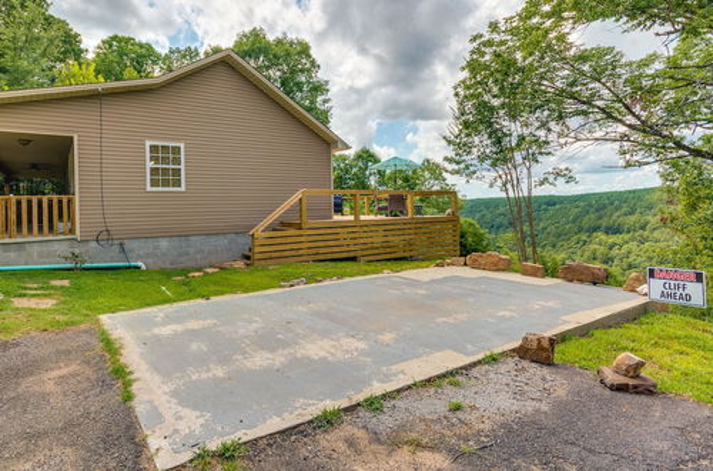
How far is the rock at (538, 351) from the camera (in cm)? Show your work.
Endpoints: (515, 349), (555, 349)
Physical size ~ 35.3 cm
Apparent size = 555 - 515 = 40 px
Focal length ~ 370 px
Distance from the camera = focal length * physical size / apparent size = 370 * 35.3 / 40 = 326.5 cm
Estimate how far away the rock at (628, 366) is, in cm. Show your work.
Endpoints: (614, 359), (641, 373)
Physical size ~ 23.6 cm
Apparent size = sqrt((641 - 614)**2 + (373 - 359)**2) = 30 px
Distance from the camera = focal length * physical size / apparent size = 370 * 23.6 / 30 = 291.1 cm
